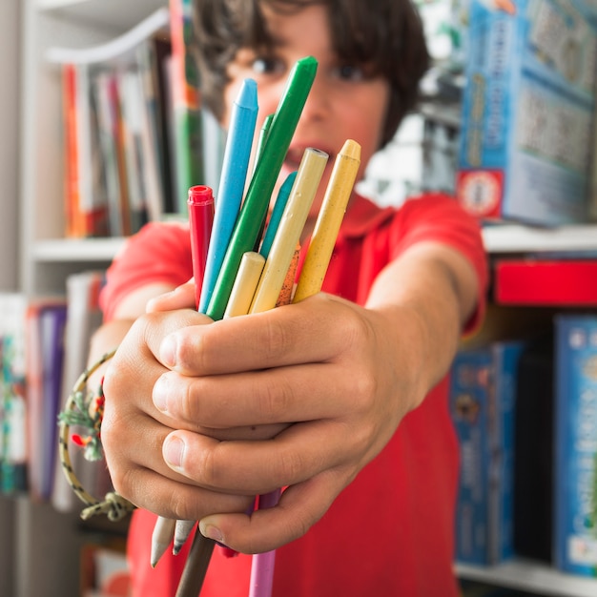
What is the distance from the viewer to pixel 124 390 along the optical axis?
236mm

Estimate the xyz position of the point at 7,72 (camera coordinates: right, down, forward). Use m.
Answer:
(-0.40, -0.31, 0.98)

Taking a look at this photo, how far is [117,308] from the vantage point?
0.50 meters

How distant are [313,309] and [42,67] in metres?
0.84

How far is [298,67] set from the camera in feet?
0.67

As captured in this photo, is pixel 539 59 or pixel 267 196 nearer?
pixel 267 196

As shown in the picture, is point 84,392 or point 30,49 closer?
point 84,392

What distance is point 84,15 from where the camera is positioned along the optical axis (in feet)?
3.14

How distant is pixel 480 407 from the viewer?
669 mm

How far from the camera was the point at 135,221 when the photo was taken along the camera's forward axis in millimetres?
893

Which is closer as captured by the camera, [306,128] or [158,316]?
[158,316]

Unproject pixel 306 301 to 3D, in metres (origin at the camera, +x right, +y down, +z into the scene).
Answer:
(0.00, 0.00, 0.23)

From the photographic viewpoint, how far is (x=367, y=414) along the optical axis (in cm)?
24

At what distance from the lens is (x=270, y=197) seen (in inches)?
8.7

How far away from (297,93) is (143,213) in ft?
2.33

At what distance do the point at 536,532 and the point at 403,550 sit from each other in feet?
0.76

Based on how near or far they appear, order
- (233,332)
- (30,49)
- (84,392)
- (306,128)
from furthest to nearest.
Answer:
(30,49) > (306,128) > (84,392) > (233,332)

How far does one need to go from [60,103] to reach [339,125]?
22.7 inches

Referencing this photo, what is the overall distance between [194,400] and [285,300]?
0.04 metres

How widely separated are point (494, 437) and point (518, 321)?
0.16m

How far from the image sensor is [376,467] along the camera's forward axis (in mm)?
481

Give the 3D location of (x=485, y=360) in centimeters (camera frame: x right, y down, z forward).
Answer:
(17, 6, 66)

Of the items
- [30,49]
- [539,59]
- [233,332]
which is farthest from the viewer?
[30,49]
